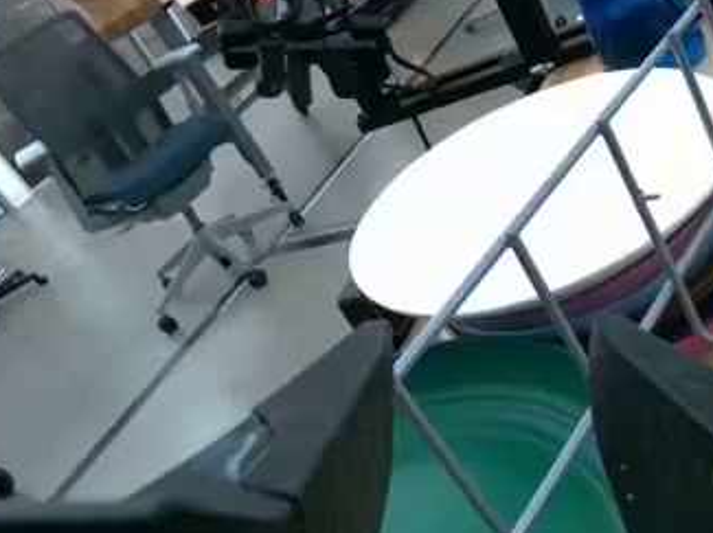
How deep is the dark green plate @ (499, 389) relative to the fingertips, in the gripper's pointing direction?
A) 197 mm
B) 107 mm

A)

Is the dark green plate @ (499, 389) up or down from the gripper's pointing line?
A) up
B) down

B)

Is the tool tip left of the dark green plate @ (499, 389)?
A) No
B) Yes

B)

